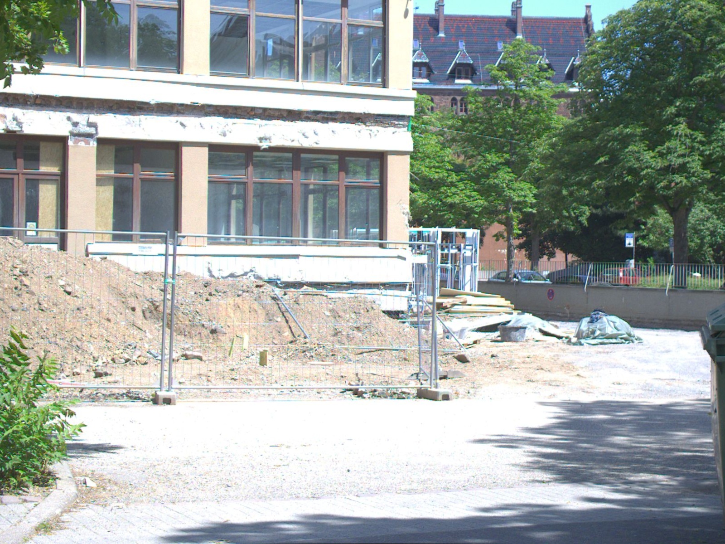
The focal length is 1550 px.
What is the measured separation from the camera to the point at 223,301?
28134 mm

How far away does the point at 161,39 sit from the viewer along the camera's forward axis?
47819 millimetres

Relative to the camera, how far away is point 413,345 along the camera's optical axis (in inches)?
1129

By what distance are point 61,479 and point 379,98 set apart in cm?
3153

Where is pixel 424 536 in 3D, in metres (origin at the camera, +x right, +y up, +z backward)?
(0.34, -1.44, -8.49)

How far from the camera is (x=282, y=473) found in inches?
455

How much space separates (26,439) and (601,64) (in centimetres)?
4213

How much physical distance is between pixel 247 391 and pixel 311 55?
22.2 meters

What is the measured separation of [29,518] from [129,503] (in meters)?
1.05

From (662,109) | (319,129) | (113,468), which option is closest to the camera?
(113,468)

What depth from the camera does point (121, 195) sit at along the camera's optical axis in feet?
125

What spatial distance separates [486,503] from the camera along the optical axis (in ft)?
33.3

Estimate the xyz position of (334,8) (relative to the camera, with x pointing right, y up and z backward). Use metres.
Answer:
(-0.79, 7.33, -43.59)

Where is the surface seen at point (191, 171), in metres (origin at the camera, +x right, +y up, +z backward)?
(-4.29, 2.50, -38.95)

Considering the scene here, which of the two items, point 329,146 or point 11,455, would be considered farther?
point 329,146

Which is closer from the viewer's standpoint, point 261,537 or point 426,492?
point 261,537

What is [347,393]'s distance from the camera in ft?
64.8

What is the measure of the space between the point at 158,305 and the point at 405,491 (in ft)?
56.9

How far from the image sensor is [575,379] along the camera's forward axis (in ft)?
76.7

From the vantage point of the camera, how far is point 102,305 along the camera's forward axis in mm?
25151

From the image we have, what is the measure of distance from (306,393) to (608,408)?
3767 mm

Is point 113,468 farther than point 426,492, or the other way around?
point 113,468

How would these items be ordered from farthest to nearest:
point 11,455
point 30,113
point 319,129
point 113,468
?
point 319,129 > point 30,113 > point 113,468 > point 11,455
